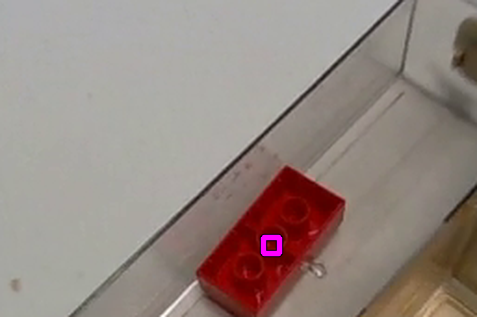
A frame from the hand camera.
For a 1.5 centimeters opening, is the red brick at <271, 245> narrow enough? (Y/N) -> N
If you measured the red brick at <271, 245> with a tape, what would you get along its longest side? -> ~6.6 centimeters
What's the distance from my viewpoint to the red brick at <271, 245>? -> ~30.8 centimeters
